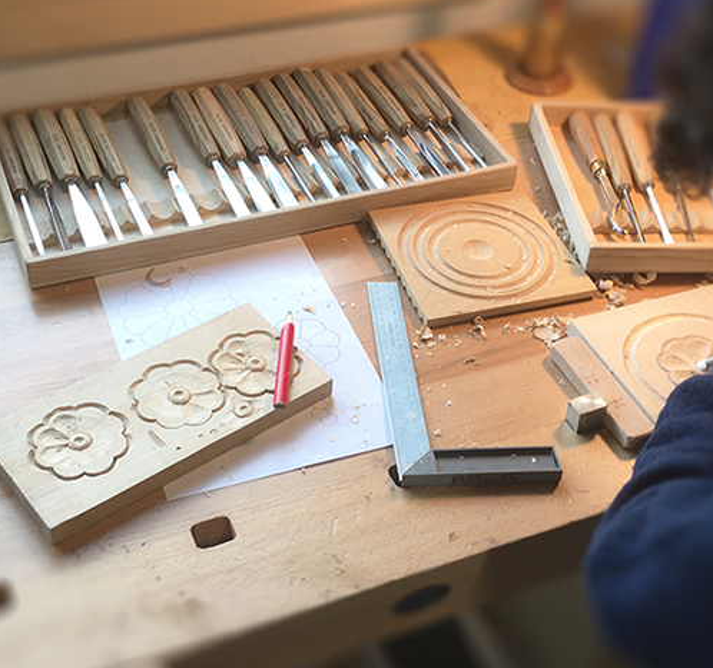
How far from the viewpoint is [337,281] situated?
0.82 m

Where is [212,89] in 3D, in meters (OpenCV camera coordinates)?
(-0.13, -0.22, 0.79)

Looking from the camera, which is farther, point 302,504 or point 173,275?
point 173,275

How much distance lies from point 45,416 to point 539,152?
0.57m

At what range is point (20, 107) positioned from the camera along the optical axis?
599 millimetres

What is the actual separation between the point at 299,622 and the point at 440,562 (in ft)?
0.35

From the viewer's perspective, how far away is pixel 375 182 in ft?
2.85

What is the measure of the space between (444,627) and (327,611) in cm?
69

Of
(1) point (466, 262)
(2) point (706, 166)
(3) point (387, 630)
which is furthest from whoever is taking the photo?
(1) point (466, 262)

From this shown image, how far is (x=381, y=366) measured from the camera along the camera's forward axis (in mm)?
746

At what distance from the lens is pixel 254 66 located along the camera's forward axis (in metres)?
0.70

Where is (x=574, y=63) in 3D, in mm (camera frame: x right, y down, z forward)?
(229, -285, 967)

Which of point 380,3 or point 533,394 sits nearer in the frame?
point 380,3

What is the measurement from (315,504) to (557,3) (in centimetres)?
44

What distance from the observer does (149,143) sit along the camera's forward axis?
32.5 inches

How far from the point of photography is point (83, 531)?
602mm

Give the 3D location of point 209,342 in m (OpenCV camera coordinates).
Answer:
(-0.12, 0.01, 0.71)

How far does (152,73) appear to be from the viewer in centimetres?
63

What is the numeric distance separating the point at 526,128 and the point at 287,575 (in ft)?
1.92

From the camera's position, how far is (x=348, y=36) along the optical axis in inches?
25.5

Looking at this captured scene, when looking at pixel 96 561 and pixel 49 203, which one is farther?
pixel 49 203

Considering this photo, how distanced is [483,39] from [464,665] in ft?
2.65

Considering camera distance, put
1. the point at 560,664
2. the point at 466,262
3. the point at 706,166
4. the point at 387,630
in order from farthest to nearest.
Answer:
1. the point at 560,664
2. the point at 466,262
3. the point at 387,630
4. the point at 706,166
